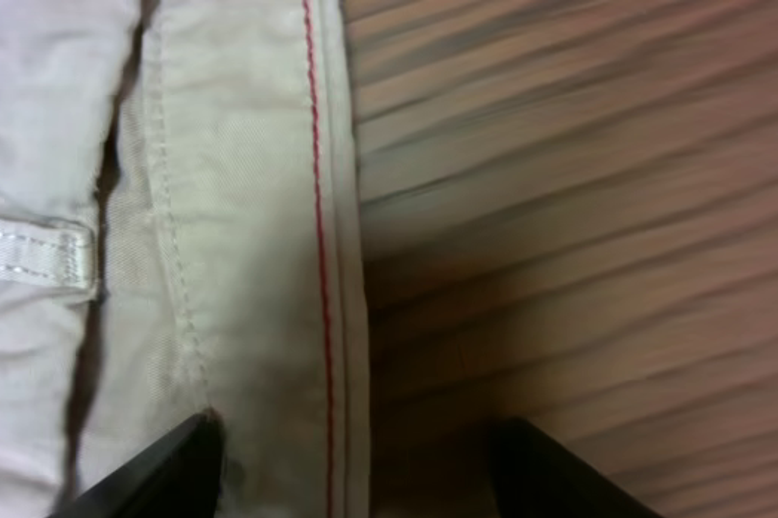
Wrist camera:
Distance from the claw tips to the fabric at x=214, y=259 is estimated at 1.8 in.
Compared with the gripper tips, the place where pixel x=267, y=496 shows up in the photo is lower.
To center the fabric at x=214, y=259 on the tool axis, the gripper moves 1.1 in to the left and 1.3 in up.
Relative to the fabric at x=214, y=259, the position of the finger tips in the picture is lower.
